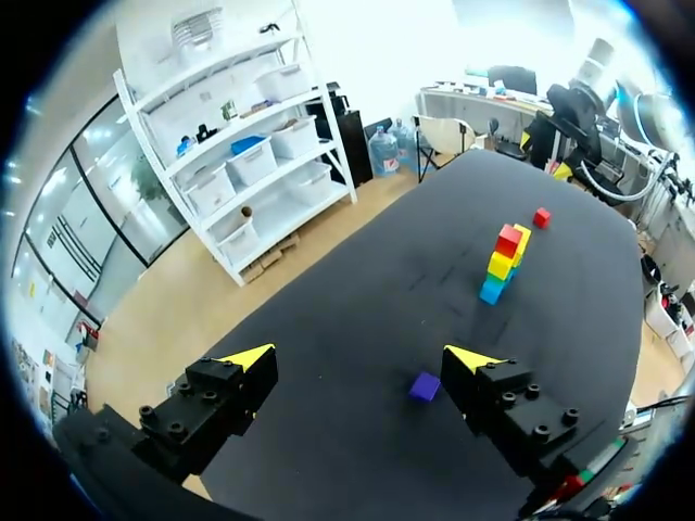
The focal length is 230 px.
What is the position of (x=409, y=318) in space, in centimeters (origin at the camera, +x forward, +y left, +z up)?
(33.8, -8.0, -8.2)

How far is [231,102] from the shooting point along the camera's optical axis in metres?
0.935

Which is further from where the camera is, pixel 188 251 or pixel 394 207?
pixel 188 251

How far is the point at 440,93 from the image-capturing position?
184.8 centimetres

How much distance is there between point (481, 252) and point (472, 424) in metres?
0.383

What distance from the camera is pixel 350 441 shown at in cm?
23.4

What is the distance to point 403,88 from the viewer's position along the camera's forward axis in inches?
79.01

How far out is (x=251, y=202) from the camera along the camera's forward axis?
1.690 metres

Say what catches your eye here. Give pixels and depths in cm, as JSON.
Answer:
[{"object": "purple cube", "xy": [424, 384], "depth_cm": 24.2}]

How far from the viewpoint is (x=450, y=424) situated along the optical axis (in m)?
0.221

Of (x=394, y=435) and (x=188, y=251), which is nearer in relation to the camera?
(x=394, y=435)

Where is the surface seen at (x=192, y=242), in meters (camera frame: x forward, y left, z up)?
(2.125, 1.898, 0.262)

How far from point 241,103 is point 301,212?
998mm

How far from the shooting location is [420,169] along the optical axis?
1.874 m

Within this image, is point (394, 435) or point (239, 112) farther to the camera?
point (239, 112)

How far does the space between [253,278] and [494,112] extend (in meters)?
3.186

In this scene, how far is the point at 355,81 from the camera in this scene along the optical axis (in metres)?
1.710

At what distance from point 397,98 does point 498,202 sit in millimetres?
2347
